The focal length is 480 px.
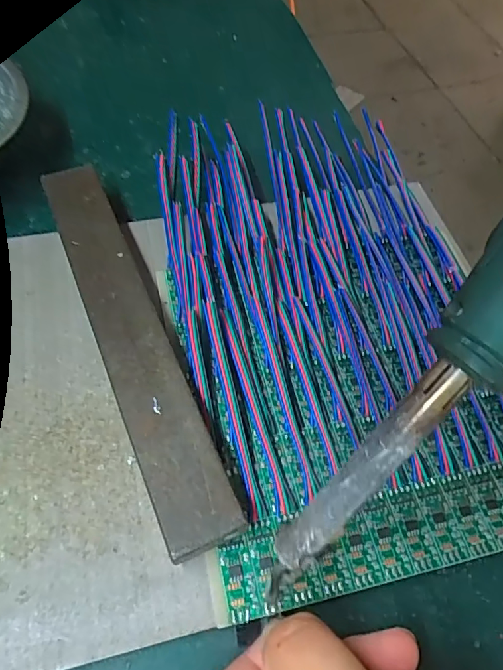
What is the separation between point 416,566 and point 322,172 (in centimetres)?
20.8

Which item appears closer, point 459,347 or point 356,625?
point 459,347

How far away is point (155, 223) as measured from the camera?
0.857ft

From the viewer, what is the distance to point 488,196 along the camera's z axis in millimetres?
1655

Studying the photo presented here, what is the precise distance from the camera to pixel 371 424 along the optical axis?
21.1cm

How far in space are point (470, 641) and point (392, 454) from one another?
0.097 m

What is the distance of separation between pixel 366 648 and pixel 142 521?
91 mm

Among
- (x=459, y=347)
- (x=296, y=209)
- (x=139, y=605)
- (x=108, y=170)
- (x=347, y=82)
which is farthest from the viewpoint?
(x=347, y=82)

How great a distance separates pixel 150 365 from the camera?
0.659ft

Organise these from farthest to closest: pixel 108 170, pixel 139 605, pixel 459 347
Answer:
pixel 108 170
pixel 139 605
pixel 459 347

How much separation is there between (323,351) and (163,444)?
8.8 cm

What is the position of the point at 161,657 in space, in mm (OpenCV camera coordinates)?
(-33, 117, 173)

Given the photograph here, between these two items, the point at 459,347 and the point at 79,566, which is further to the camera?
the point at 79,566

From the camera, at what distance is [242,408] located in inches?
8.30

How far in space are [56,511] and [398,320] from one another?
0.177 meters

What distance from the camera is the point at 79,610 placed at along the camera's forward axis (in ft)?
0.559

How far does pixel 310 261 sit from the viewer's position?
9.79 inches

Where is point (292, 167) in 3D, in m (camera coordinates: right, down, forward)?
(0.023, -0.095, 0.271)

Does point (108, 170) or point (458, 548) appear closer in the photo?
point (458, 548)

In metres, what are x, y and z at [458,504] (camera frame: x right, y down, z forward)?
(0.085, 0.069, 0.195)

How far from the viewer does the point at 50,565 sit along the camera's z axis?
17.7 centimetres

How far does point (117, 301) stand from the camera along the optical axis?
0.217 meters

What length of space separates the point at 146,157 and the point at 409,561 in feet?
0.872
